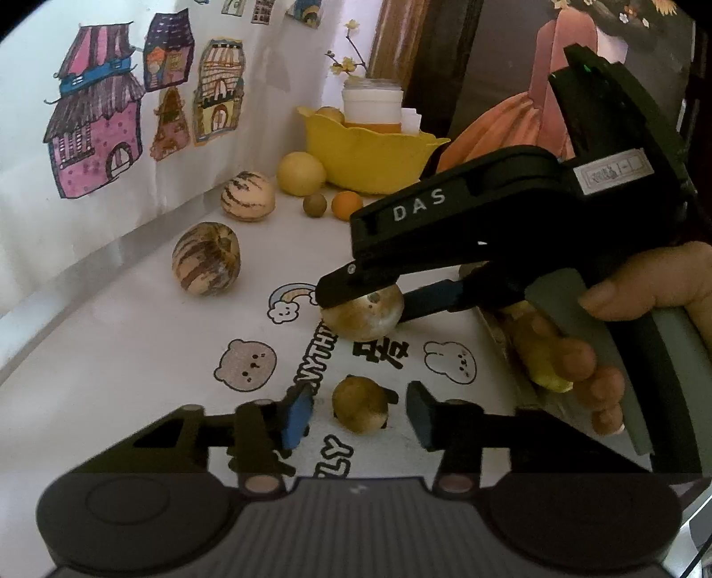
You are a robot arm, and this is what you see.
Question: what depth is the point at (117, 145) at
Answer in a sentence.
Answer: The point at (117, 145) is at a depth of 15.3 centimetres.

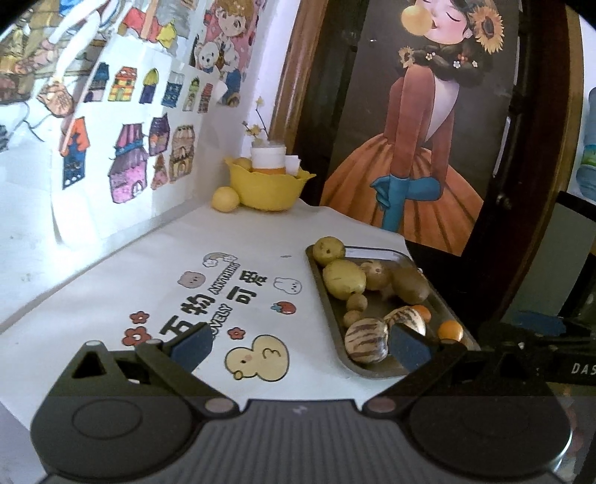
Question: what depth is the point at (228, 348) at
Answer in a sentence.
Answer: The point at (228, 348) is at a depth of 25.5 centimetres.

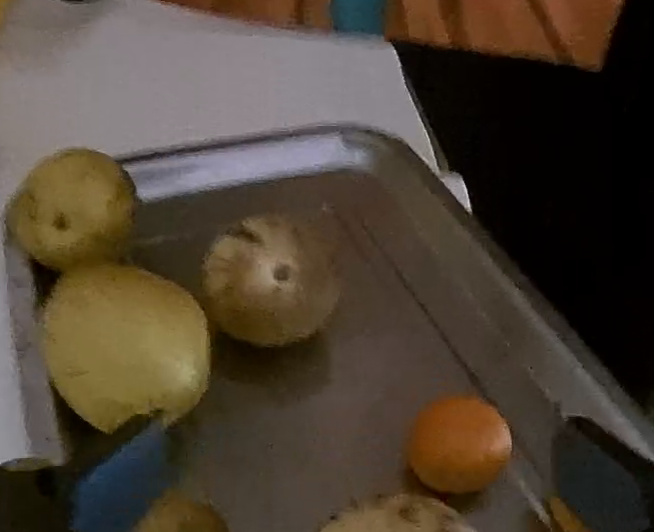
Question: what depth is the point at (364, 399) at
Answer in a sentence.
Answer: The point at (364, 399) is at a depth of 26.9 centimetres.

